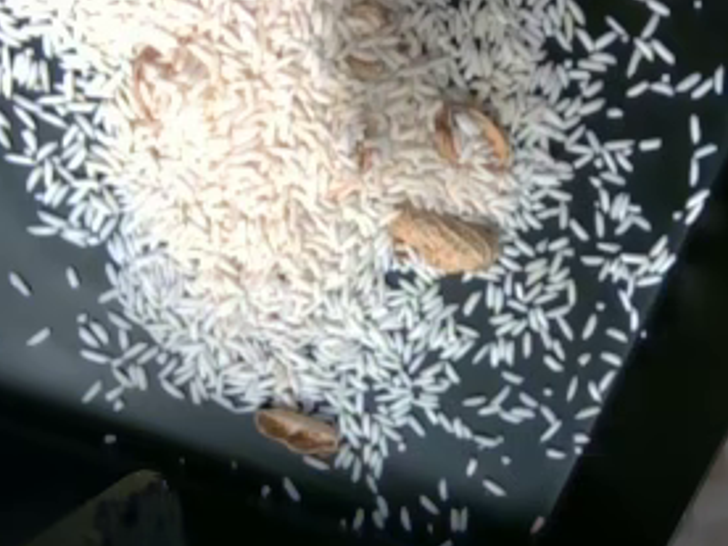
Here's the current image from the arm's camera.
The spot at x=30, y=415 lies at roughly 21.9 cm from the camera.
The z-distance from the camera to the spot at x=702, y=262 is 20.5 cm.
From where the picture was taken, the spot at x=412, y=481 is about 22.7 cm away.
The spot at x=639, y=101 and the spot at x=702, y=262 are 4.3 cm apart.
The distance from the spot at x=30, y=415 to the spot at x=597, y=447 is 14.2 cm.
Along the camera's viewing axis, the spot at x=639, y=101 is 19.7 cm out.
